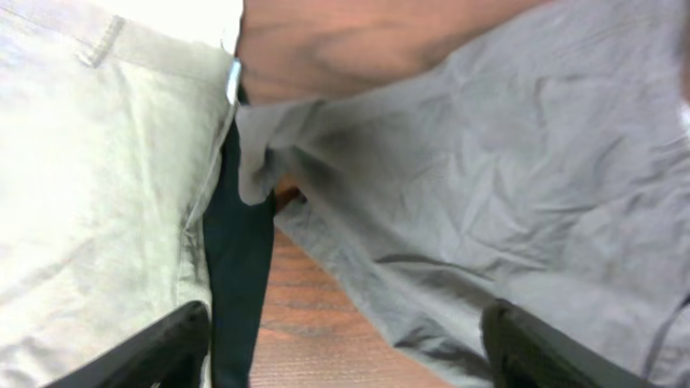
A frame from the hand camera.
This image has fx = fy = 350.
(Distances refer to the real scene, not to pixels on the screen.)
distance from the spot at (395, 52) to the spot at (519, 178) is roughly 6.6 inches
Between the spot at (598, 36) and the spot at (621, 277), the one lying at greater depth is the spot at (598, 36).
The Euclidean distance from the spot at (402, 371) to the spot at (61, 273) measures 9.8 inches.
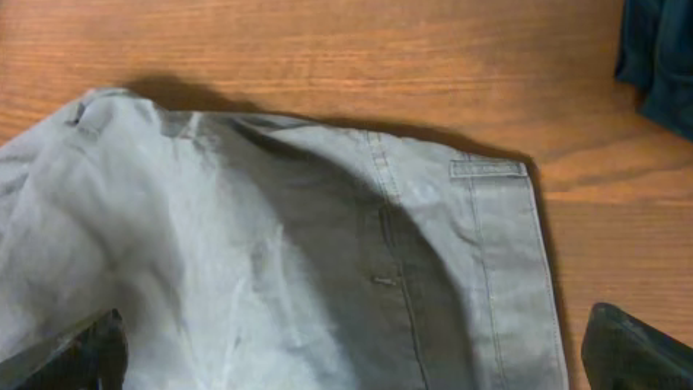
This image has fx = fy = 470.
distance from the spot at (207, 58) to the spot at (19, 249) is roughly 8.8 inches
Between the spot at (644, 144) and the spot at (19, 249), the one lying at greater depth is the spot at (19, 249).
The Euclidean distance from the spot at (436, 88) to the spot at (644, 144) measures 5.7 inches.
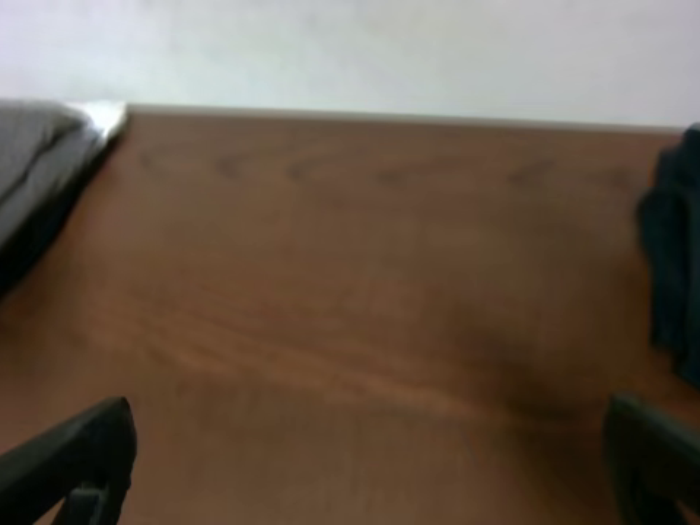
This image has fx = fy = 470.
distance from the spot at (308, 395) to the spot at (381, 296) is roughly 4.2 inches
Between the spot at (381, 296) and the spot at (228, 463), the one lying at greater depth is the spot at (381, 296).
The Euclidean distance from the spot at (37, 59) to the spot at (274, 41) measures 14.4 inches.
